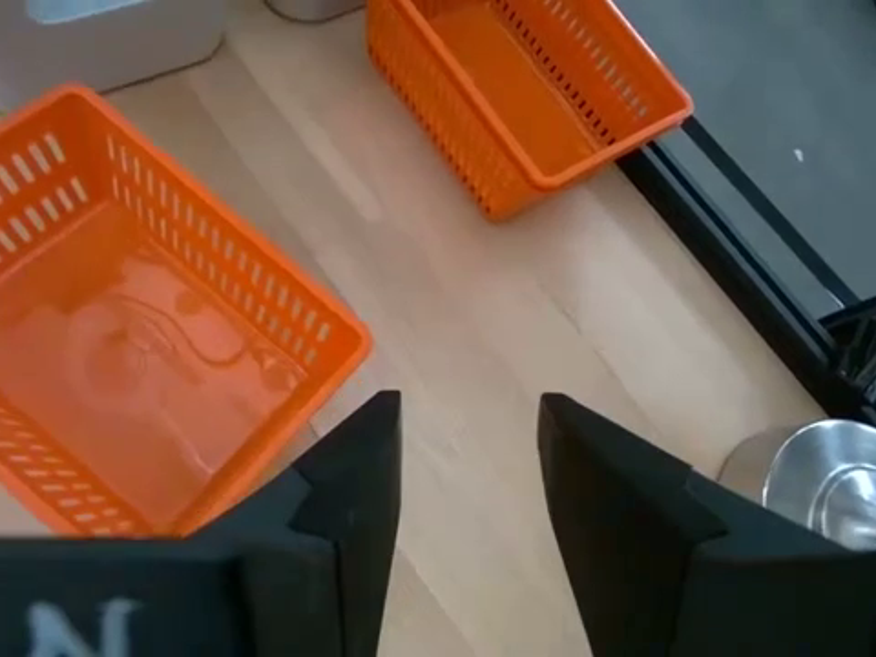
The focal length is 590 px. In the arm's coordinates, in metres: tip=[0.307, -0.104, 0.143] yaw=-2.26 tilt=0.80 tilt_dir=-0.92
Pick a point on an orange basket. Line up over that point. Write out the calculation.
Orange basket: at (93, 327)
Where the gripper would land: (353, 516)
Gap right in the picture ≈ -0.115 m
Gap up in the picture ≈ 0.072 m
Picture right, in the arm's axes = (cos(yaw), sin(yaw)) = (cos(-2.26), sin(-2.26)) = (-0.636, -0.772)
Picture up, in the arm's axes = (-sin(yaw), cos(yaw)) = (0.772, -0.636)
Move = gap right * picture right + gap up * picture up = -0.115 * (-0.636, -0.772) + 0.072 * (0.772, -0.636) = (0.129, 0.043) m
Goal = tip + move = (0.307, -0.104) + (0.129, 0.043) = (0.436, -0.061) m
Distance to move = sqrt(0.129^2 + 0.043^2) = 0.136 m
Already lined up (within 0.02 m)? 0.136 >= 0.02, so no
